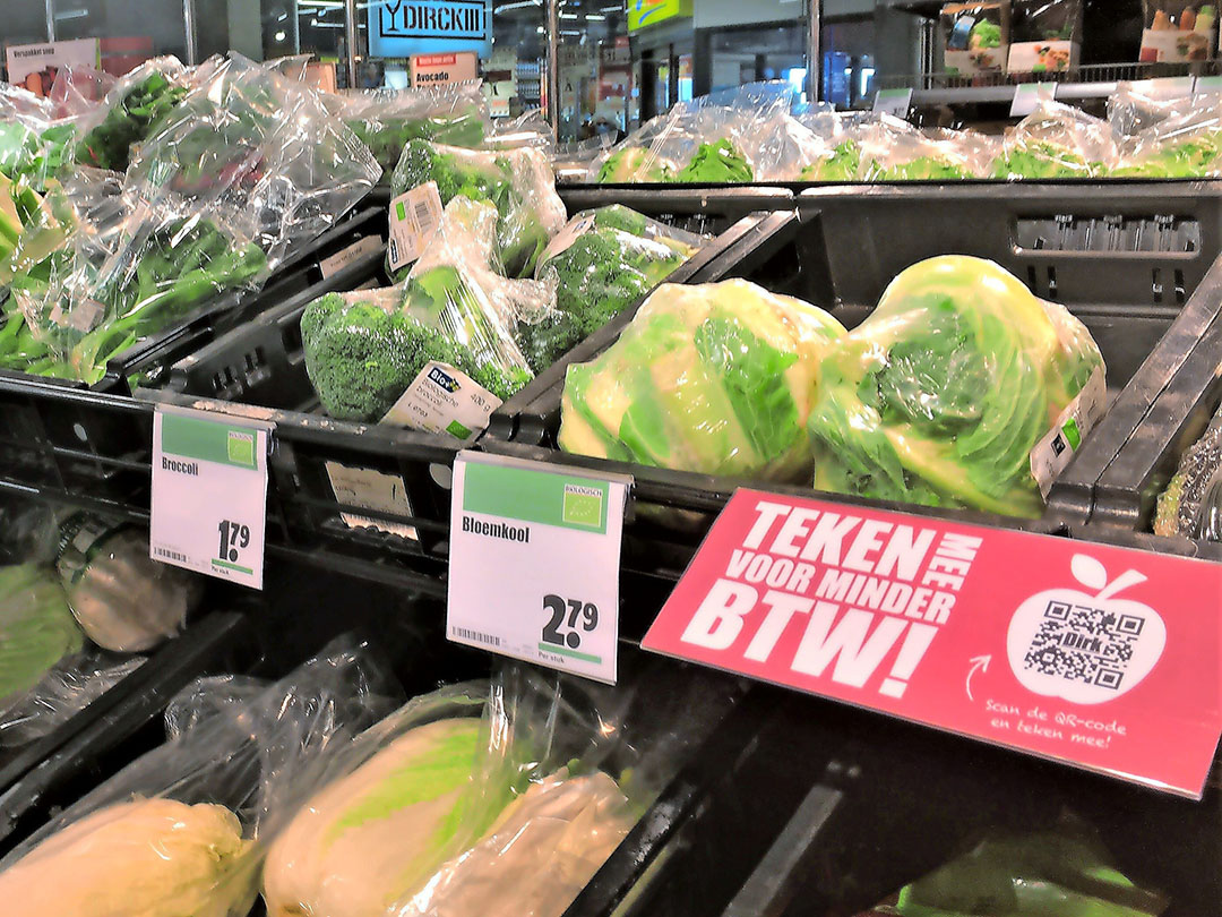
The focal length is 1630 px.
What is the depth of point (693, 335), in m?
1.10
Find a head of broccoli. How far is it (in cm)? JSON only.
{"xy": [593, 290], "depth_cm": 137.8}
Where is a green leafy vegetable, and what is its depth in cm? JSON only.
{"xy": [948, 391], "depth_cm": 98.8}
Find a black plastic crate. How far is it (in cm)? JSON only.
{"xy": [345, 446], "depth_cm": 117.6}
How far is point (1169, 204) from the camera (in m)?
1.27
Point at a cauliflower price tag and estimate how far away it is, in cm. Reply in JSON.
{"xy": [536, 563], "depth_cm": 102.0}
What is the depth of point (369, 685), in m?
1.45
